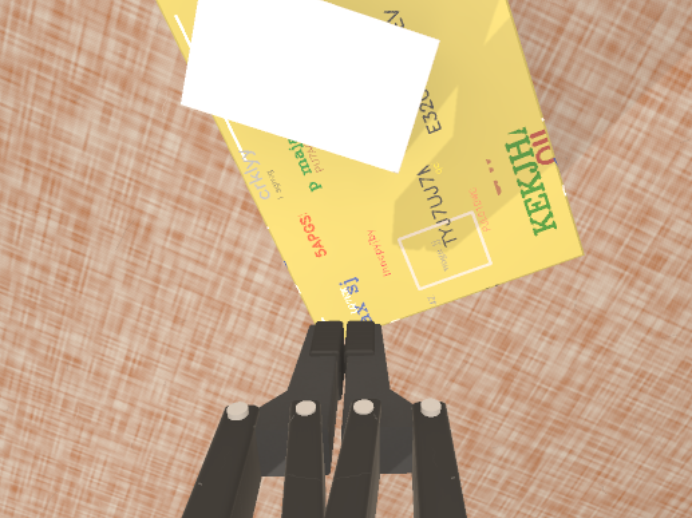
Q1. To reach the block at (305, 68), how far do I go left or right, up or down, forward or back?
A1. The block at (305, 68) is 0.008 metres left, 0.078 metres up and 0.008 metres forward.

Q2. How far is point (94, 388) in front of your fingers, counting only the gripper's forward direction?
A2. Roughly 0.118 metres.

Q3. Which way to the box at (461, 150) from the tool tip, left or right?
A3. Should be right.

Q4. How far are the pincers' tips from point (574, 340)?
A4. Around 0.167 metres, I'd say.

